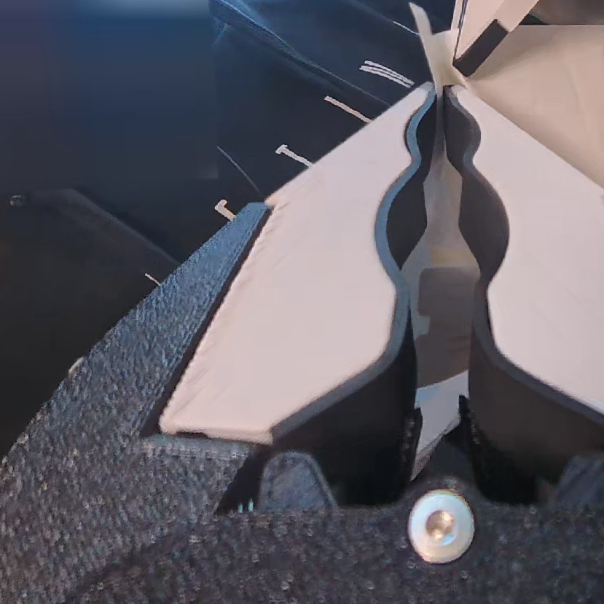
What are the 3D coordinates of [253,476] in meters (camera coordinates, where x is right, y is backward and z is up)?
(-0.004, -0.069, -0.016)

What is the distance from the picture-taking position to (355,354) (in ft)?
0.248

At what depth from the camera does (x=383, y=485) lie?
0.835 feet

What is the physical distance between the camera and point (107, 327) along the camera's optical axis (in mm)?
284

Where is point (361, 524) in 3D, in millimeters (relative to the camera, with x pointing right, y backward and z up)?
(6, -59, -19)

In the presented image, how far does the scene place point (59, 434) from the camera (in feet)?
0.250

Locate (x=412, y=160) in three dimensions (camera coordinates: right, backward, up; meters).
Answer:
(0.019, -0.101, 0.025)

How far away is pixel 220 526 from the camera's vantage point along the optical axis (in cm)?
6.1

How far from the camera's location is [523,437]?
75mm

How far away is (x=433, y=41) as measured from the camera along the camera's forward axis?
13.7 cm

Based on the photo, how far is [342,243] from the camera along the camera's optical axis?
0.089 metres

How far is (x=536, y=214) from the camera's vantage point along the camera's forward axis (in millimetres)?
87
